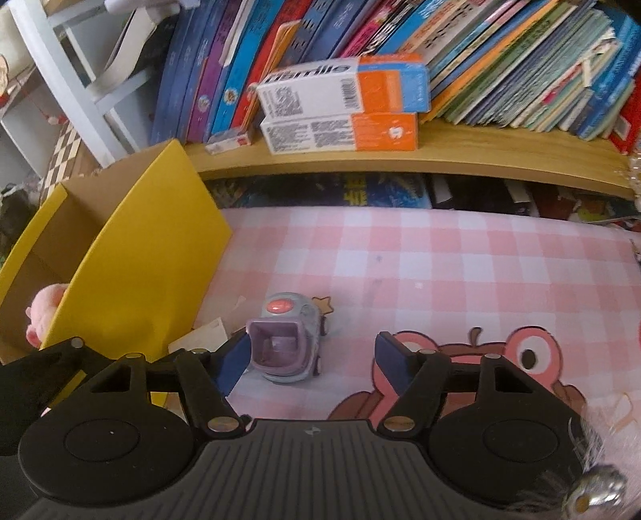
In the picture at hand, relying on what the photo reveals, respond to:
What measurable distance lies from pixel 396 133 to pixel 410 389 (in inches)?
9.02

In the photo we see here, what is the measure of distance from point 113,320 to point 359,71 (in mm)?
256

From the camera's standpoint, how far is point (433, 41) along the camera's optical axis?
0.20 m

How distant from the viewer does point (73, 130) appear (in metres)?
0.32

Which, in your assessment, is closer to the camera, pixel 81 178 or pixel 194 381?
pixel 194 381

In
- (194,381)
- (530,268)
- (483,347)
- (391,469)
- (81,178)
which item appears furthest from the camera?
(81,178)

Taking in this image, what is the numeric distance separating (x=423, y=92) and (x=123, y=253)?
25.3cm

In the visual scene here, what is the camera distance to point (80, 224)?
1.055 feet

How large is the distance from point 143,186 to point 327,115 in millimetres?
163

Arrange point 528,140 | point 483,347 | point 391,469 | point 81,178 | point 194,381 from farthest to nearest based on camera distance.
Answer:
1. point 81,178
2. point 528,140
3. point 483,347
4. point 194,381
5. point 391,469

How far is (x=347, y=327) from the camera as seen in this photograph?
8.33 inches

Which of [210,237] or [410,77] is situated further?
[210,237]

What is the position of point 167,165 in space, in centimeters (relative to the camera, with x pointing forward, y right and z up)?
(20.2, -11.0, 7.9)

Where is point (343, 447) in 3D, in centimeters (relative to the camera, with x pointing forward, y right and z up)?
(4.8, 0.6, -3.4)

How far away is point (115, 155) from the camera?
0.29 metres

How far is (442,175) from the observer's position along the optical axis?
372mm

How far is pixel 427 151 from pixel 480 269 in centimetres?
11.6

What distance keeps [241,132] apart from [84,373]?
29.3 centimetres

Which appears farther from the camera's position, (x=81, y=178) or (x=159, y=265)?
(x=81, y=178)

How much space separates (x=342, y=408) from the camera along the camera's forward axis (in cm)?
17.9

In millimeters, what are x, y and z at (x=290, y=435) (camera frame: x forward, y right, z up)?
(52, -4, -33)

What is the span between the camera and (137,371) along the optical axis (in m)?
0.07

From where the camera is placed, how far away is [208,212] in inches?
10.10
